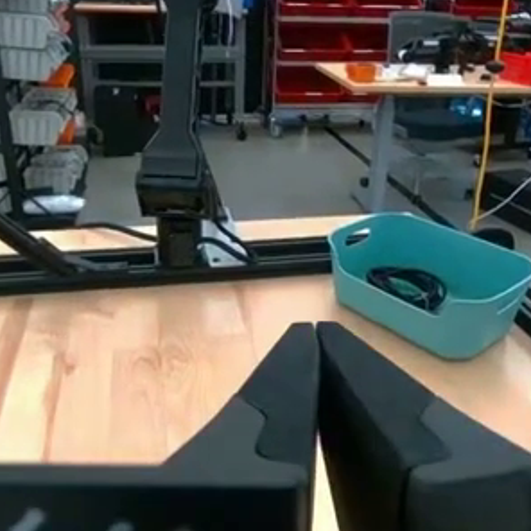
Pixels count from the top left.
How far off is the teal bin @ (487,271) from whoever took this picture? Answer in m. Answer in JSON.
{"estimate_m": 0.637}
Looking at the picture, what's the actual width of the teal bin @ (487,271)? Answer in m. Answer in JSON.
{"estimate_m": 0.203}
